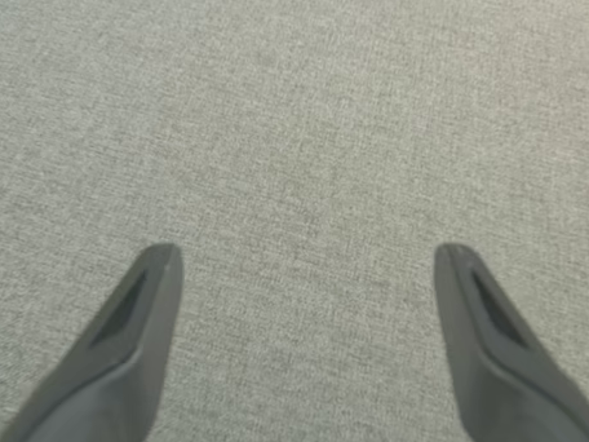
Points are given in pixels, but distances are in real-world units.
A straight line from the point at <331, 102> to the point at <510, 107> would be 7.3 centimeters long.
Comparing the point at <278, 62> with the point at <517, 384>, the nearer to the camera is the point at <517, 384>.
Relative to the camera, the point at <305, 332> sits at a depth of 18.7 centimeters.
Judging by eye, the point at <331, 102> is 24.0 centimeters from the camera.
